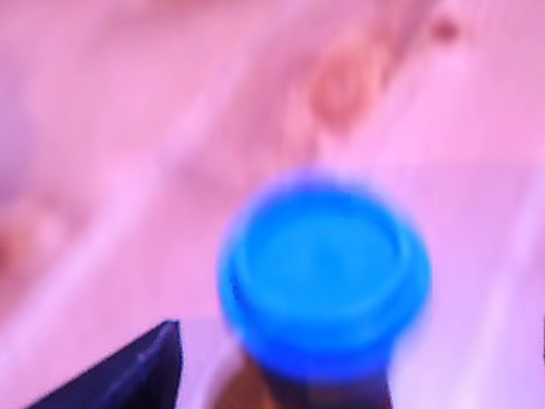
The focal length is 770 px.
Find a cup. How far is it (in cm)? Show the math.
Location: (326, 270)
Edges: (220, 272), (403, 333)
Size in pixels = √((403 - 220)² + (333 - 272)²) = 193 px
Real size ≈ 3.3 cm
Distance from the camera = focal length · real size / size in pixels = 770 · 3.3 / 193 = 13.2 cm
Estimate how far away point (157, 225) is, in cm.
18.6
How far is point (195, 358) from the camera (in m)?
0.161
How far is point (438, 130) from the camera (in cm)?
20.8
